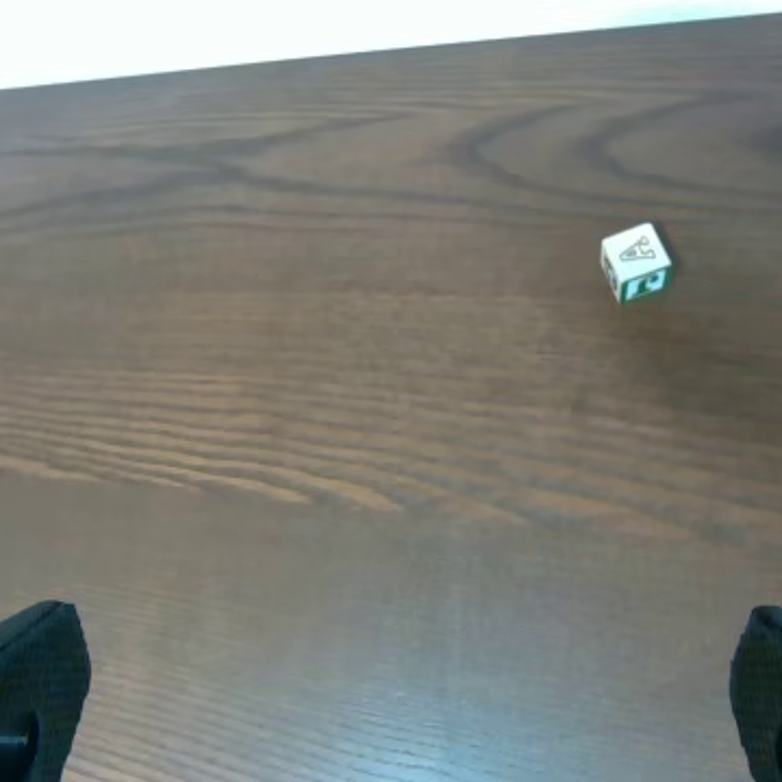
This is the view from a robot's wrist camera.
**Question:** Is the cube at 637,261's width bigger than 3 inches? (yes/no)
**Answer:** No.

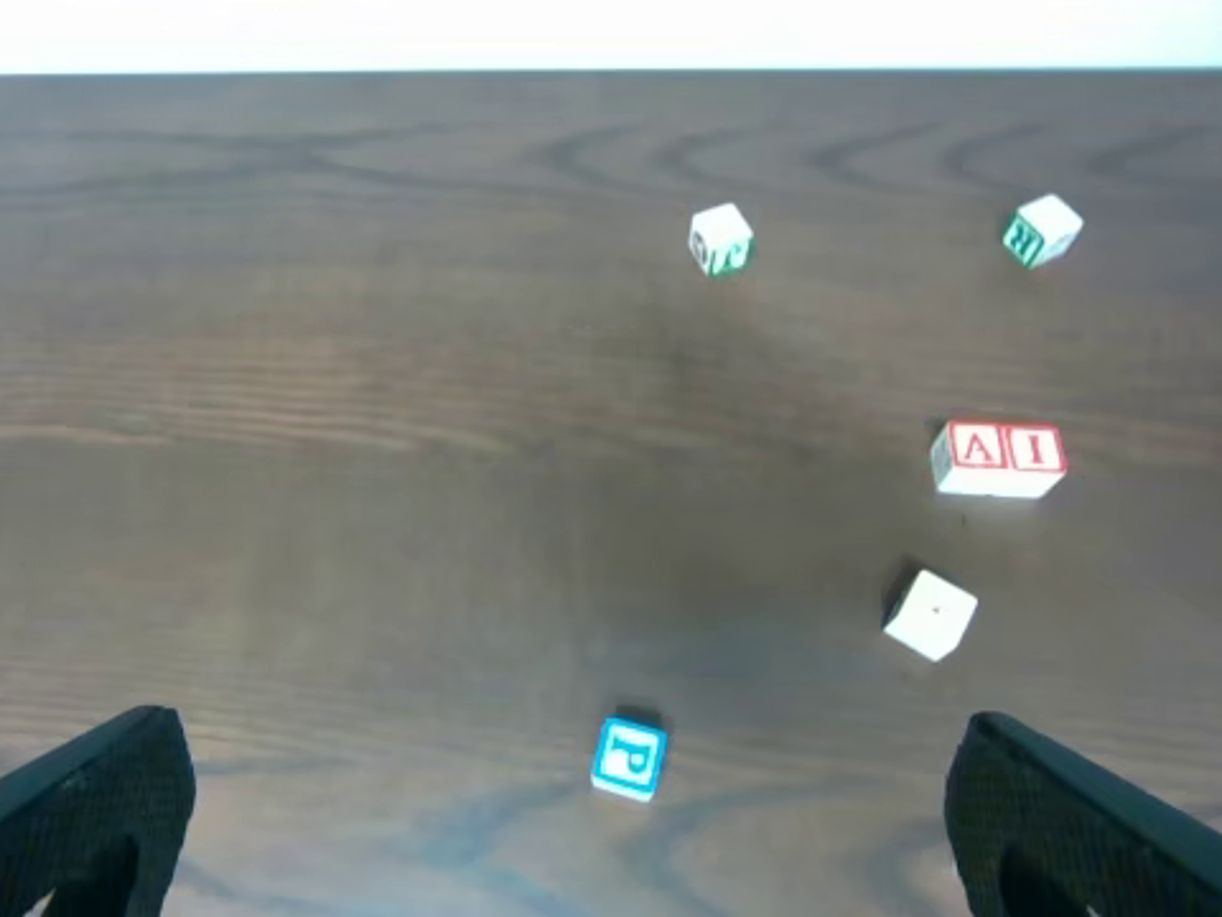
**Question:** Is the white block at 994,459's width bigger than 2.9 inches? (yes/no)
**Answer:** No.

